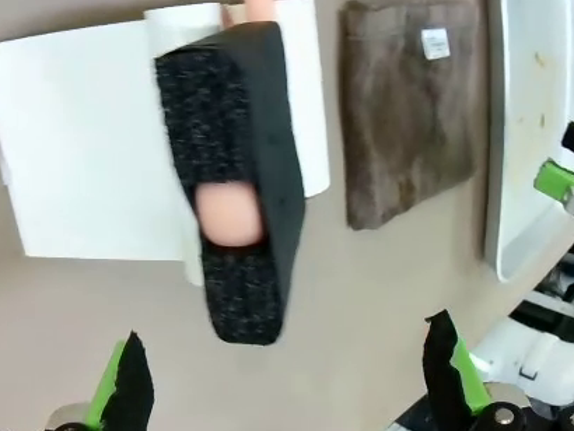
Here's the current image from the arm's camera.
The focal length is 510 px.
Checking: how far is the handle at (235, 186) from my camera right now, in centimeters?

About 12.0 centimeters.

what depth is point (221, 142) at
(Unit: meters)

About 0.114 meters.

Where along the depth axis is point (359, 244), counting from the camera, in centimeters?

About 39.5 centimeters.

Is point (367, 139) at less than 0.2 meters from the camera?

No.

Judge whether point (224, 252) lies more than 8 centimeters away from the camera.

Yes.

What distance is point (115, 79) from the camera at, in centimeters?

About 18.4 centimeters.

